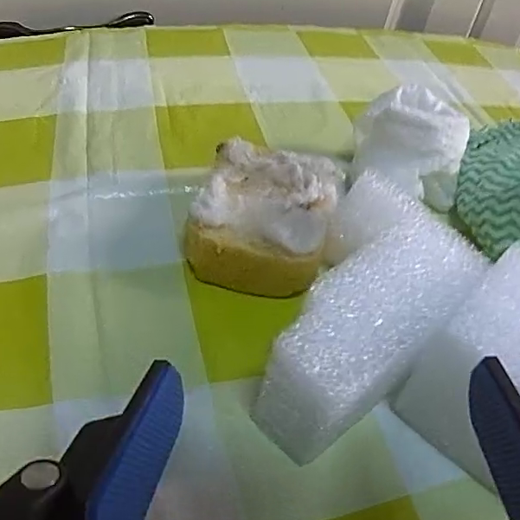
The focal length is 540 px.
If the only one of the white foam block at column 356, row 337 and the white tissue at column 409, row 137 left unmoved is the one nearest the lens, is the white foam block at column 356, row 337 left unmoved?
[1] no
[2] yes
2
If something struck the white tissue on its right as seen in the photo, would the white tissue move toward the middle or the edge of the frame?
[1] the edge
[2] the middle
2
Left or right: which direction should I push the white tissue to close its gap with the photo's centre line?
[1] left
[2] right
1
